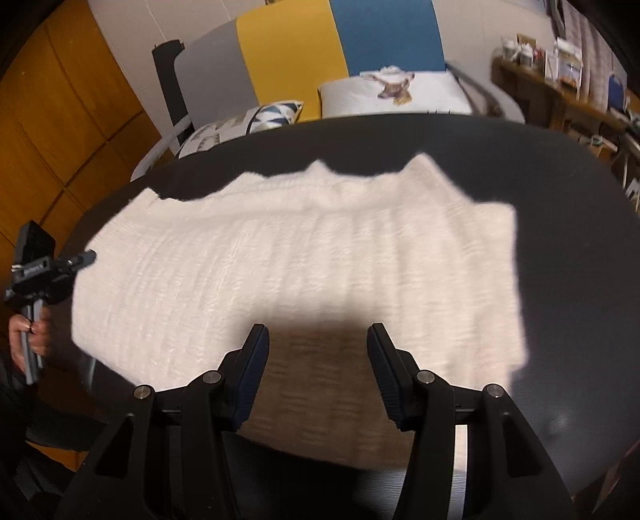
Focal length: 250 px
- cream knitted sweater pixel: (300, 256)
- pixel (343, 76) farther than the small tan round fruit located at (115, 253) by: Small tan round fruit not found
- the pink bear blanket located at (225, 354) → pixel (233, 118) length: No pink bear blanket visible
